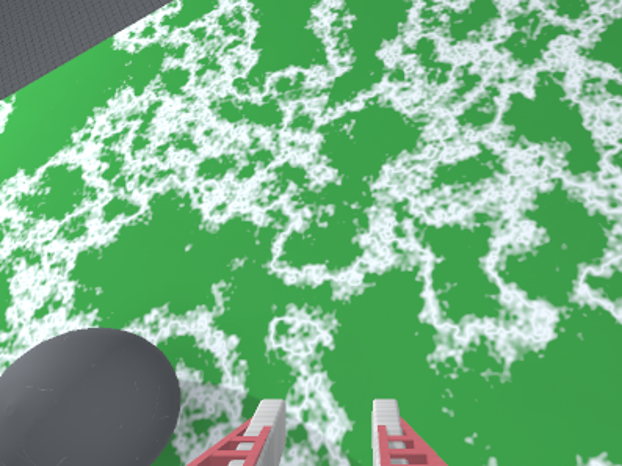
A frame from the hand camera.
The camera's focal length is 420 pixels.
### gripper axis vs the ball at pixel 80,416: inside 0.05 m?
nope

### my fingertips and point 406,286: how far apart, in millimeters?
79 mm

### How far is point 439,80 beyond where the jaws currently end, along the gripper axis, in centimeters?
11.4 cm

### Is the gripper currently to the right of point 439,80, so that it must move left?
nope

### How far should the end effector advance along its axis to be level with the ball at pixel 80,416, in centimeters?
0.8 cm

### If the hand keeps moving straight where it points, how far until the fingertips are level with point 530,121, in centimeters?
9.0 cm

